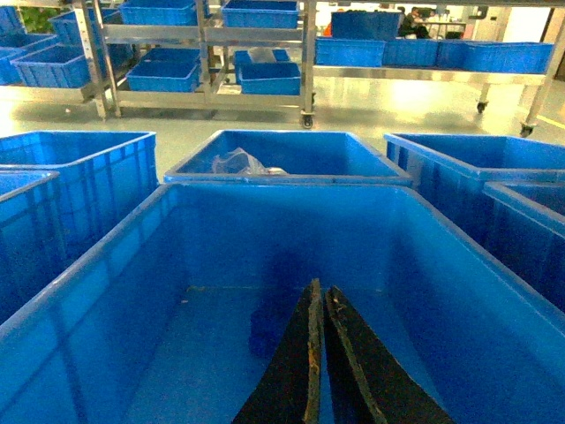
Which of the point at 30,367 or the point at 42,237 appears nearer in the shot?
the point at 30,367

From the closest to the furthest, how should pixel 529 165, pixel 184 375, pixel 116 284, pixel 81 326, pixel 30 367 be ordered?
pixel 30 367 → pixel 81 326 → pixel 116 284 → pixel 184 375 → pixel 529 165

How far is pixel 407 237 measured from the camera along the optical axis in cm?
43.6

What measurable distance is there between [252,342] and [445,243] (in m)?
0.225

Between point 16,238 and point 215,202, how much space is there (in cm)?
23.5

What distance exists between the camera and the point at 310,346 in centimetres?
7.3

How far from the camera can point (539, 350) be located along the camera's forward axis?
213 mm

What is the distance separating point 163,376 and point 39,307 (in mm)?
191

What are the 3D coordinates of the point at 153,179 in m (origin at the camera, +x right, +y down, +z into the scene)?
(-0.350, -0.104, 0.906)

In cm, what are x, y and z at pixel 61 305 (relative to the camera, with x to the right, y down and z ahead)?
(-14.4, 5.3, 22.4)

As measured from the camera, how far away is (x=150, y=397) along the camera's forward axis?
33.8 centimetres

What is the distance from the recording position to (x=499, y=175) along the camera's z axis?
496 mm

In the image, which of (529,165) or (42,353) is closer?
(42,353)

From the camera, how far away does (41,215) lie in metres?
0.467

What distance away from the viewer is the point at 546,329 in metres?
0.208

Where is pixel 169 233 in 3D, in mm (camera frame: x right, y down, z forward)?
(-148, 16, 436)

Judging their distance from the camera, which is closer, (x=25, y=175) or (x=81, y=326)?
(x=81, y=326)

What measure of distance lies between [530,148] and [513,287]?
0.781 meters

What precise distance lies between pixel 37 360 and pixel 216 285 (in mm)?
314

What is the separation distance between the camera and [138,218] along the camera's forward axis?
0.348 metres

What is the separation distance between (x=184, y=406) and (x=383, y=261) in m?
0.306

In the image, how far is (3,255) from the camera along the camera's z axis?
1.303 ft

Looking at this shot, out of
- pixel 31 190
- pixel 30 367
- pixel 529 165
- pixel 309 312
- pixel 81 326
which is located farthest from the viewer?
pixel 529 165
